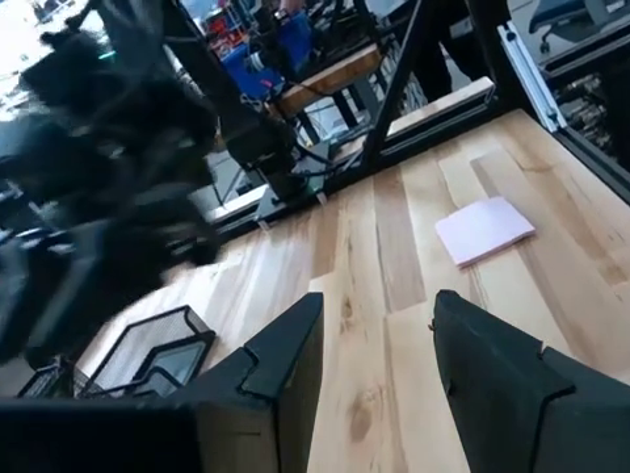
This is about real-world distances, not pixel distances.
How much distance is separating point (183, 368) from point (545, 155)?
47.7 cm

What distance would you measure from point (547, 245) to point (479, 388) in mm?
328

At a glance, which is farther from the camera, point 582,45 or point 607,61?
point 582,45

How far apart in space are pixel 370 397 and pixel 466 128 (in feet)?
1.420

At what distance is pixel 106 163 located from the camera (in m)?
0.275

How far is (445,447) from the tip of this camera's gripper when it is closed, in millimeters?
210

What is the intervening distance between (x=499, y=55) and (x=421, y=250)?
0.994ft

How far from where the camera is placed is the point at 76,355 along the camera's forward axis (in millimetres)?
693

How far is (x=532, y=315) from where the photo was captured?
31.0cm

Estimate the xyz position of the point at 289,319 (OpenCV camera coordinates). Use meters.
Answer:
(-0.005, 0.017, 0.086)

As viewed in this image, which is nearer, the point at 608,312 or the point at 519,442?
the point at 519,442

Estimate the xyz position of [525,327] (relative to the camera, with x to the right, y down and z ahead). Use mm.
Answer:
(157, 68, 305)

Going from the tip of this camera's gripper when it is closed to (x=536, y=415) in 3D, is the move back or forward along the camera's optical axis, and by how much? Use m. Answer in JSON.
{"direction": "back", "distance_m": 0.049}

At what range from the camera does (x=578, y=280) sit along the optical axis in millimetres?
311

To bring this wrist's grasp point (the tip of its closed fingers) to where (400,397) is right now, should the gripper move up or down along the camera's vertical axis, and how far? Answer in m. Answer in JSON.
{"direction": "down", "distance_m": 0.102}

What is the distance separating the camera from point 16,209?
3.936m

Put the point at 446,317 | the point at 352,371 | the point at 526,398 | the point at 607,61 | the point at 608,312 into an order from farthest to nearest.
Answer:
the point at 607,61, the point at 352,371, the point at 608,312, the point at 446,317, the point at 526,398

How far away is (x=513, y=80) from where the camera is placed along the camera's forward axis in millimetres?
555

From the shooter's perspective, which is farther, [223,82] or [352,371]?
[223,82]

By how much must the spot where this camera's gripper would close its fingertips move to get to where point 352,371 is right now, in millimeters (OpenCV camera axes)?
(14, 96, 257)

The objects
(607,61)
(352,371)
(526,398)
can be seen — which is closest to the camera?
(526,398)

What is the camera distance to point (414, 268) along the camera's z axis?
429mm

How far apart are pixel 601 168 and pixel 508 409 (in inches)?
16.64

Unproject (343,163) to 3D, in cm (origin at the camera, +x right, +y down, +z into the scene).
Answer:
(4.6, -11.6, 67.8)

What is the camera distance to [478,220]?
16.88 inches

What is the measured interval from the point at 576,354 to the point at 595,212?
15.1 centimetres

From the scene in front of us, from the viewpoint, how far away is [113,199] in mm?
273
